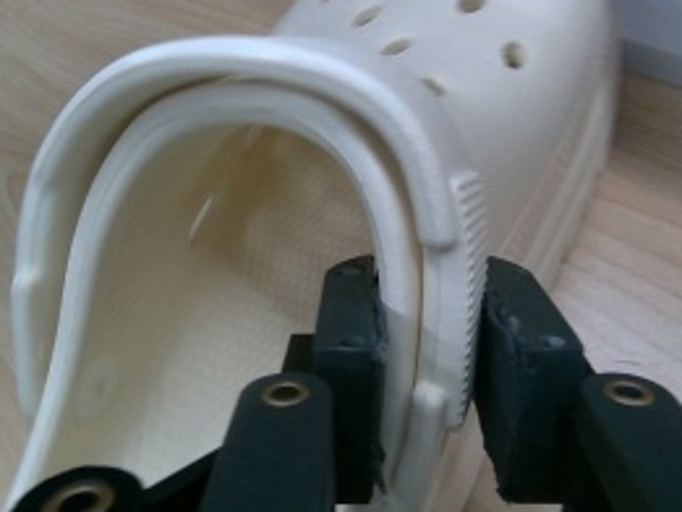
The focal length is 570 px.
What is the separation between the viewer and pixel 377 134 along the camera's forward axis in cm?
8.8

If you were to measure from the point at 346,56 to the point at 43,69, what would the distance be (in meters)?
0.27

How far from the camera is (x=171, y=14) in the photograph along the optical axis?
289 mm

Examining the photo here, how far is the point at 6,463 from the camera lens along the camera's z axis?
0.635ft

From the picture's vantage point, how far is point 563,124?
13.6cm

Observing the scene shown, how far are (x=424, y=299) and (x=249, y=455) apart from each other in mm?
38

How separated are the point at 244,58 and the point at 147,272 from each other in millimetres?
77

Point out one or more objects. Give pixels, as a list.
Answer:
- clog (257, 197)

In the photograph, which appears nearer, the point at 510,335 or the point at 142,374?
the point at 510,335

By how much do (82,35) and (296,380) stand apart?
295 mm

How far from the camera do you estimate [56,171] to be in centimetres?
10.8

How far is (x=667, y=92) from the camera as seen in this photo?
7.01 inches

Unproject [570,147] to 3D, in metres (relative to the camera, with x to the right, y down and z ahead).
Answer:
(0.059, -0.028, 0.144)

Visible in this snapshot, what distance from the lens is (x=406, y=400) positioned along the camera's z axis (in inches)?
3.48

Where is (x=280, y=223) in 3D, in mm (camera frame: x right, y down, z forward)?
(-18, -10, 181)

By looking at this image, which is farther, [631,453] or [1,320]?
[1,320]

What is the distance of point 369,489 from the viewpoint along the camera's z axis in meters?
0.08

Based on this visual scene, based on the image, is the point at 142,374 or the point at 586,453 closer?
the point at 586,453
